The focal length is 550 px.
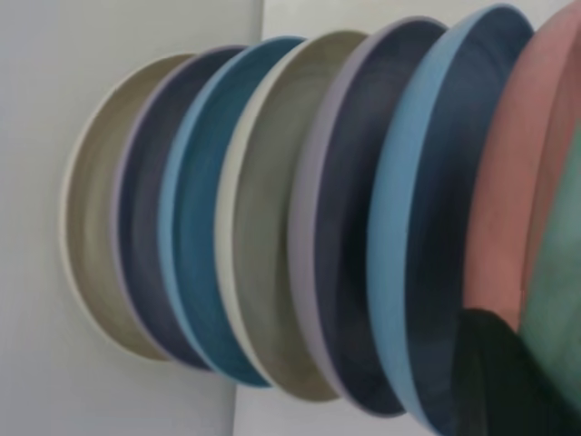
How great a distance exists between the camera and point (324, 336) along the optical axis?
0.724 feet

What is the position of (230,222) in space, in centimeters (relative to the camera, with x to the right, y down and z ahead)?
(-2.7, -0.1, 22.7)

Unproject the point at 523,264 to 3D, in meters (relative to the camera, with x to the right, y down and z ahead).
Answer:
(0.064, 0.011, 0.158)

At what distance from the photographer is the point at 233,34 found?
0.445 meters

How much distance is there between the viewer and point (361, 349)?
266 millimetres

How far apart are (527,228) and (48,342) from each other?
277 mm

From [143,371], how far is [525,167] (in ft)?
1.001

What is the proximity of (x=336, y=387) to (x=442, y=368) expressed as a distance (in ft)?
0.184

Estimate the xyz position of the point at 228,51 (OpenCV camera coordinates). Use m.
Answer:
(-0.038, -0.096, 0.310)

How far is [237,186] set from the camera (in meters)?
0.227

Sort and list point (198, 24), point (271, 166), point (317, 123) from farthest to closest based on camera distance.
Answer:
point (198, 24) → point (271, 166) → point (317, 123)

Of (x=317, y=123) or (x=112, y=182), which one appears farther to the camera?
(x=112, y=182)

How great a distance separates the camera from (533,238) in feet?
0.517

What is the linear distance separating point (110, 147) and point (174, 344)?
0.112 m

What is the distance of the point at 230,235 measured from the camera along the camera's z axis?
0.227 meters

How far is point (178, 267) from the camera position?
0.256m

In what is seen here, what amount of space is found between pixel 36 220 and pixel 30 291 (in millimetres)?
40

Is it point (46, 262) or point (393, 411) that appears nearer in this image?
point (393, 411)

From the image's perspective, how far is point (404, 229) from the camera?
181 millimetres

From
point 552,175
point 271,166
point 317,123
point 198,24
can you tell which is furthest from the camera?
point 198,24

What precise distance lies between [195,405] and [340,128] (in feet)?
0.909

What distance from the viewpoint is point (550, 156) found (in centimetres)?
16.5

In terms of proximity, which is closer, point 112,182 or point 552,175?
point 552,175
